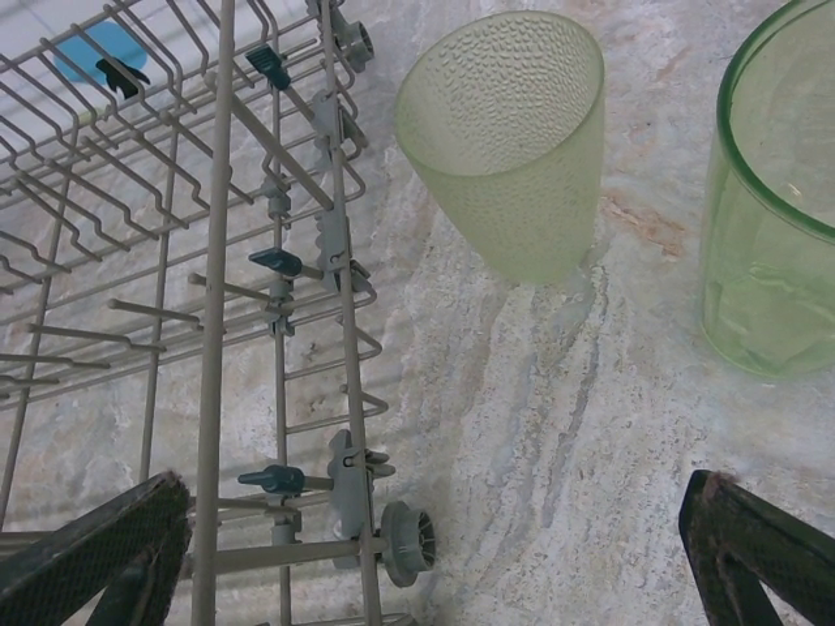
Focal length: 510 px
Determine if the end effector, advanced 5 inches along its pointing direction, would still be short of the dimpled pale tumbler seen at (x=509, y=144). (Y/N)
Y.
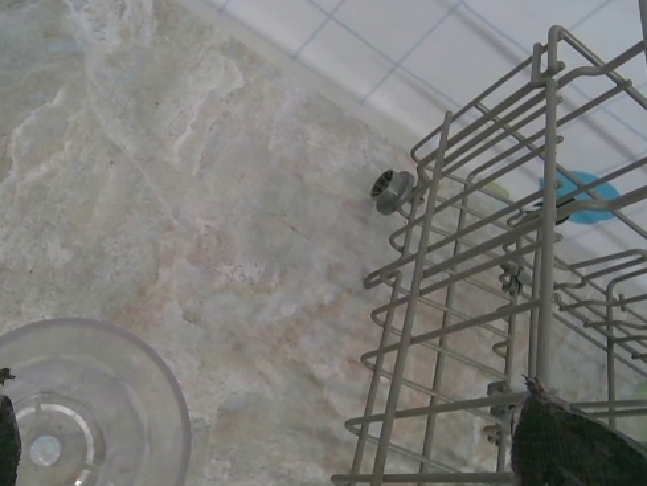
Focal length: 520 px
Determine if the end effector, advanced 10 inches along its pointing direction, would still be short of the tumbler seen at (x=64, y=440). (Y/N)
N.
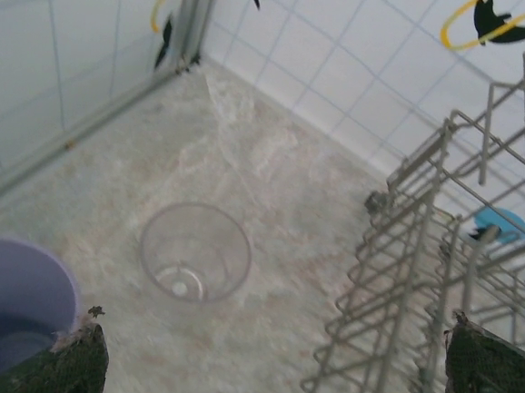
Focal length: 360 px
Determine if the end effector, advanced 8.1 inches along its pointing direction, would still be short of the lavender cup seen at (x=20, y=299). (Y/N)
N.
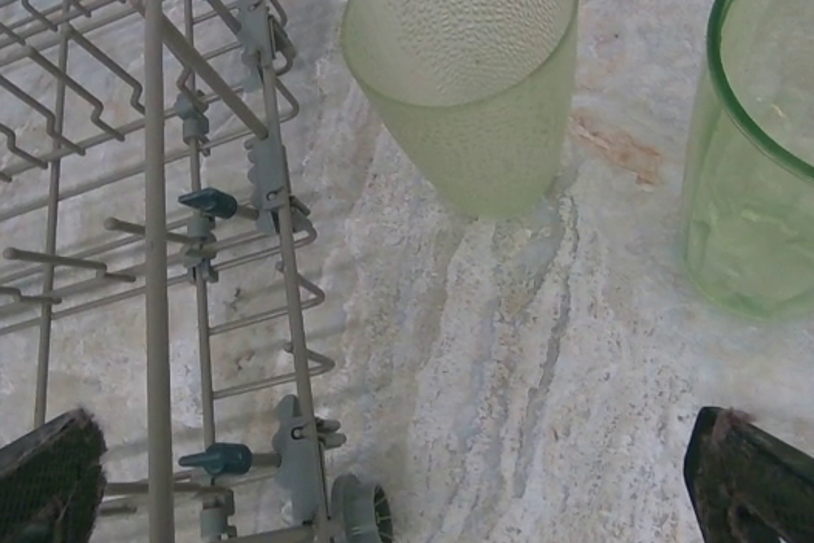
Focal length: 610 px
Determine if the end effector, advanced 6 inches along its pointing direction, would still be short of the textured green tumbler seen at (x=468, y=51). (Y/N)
Y.
